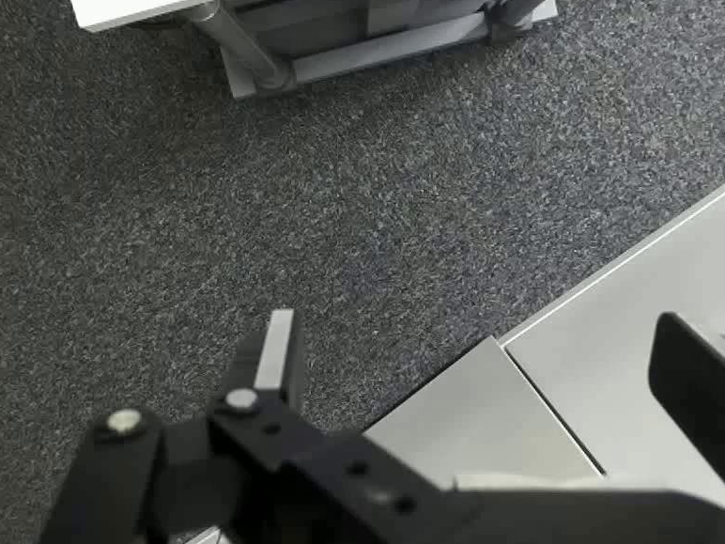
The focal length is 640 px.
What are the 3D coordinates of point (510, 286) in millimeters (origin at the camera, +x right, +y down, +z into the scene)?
(302, 28, 1323)

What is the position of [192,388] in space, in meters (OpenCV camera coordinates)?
(-0.362, 0.247, 1.362)

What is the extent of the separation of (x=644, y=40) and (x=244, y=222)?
85.7cm

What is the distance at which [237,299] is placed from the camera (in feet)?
4.349

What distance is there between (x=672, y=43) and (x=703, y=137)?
193 mm

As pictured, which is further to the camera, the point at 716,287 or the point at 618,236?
the point at 618,236

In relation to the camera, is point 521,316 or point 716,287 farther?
point 521,316

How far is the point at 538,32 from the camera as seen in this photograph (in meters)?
1.238

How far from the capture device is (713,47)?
124.5 cm

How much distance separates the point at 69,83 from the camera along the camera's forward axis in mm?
1245

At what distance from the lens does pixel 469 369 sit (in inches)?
48.63

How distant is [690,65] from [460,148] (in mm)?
468

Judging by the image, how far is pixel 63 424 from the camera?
1.375 m

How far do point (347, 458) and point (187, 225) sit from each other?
1258 millimetres

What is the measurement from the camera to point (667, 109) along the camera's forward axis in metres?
1.263

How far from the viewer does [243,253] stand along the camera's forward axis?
51.46 inches

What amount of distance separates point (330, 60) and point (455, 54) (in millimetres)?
248

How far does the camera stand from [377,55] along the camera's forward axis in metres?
1.199

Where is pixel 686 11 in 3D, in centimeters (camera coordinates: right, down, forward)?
(62.0, -49.8, 123.3)

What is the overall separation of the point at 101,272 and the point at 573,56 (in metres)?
1.035
